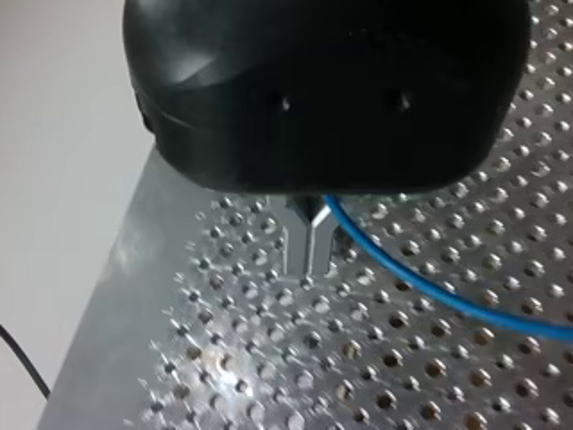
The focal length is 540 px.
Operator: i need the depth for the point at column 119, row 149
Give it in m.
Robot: 1.265
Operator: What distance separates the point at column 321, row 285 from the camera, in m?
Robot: 0.292
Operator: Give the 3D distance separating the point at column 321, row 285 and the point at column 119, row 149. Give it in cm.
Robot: 107.3
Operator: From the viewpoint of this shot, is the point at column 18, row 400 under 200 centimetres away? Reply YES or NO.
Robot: YES
